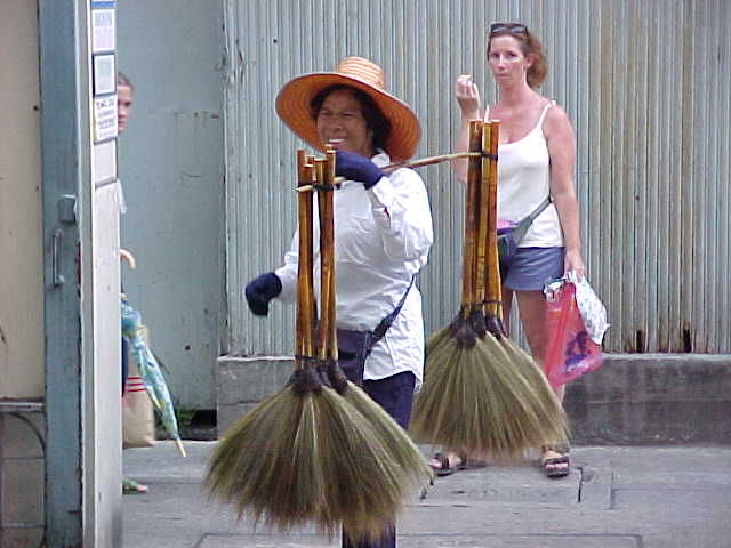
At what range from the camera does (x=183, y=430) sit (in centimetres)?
1397

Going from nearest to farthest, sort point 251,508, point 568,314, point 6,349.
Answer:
point 251,508, point 6,349, point 568,314

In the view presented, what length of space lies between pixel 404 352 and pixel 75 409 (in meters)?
1.24

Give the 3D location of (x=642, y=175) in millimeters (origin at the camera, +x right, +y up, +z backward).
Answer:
(1245, 444, -13062)

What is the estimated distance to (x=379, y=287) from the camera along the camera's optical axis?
28.0 feet

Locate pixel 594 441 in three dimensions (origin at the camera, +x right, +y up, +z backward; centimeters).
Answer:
(104, -76, -1326)

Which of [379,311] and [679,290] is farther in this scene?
[679,290]

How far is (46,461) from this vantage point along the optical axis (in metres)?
9.32

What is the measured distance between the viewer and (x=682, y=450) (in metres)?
13.1

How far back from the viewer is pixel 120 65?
44.9 ft

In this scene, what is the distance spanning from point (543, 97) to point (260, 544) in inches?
113

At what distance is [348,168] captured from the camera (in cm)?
772

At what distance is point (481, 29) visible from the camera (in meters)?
13.0

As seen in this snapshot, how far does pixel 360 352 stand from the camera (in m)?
8.45

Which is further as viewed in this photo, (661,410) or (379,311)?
(661,410)

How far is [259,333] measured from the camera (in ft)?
44.0

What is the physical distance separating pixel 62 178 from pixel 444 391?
1388 millimetres

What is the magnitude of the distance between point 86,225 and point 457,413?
1379 millimetres

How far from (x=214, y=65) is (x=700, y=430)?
2837 mm

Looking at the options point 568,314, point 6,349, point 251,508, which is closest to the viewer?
point 251,508

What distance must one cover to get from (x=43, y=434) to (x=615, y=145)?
4.45 metres

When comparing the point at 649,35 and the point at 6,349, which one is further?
the point at 649,35

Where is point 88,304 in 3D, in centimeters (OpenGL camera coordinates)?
(-87, -10, -916)
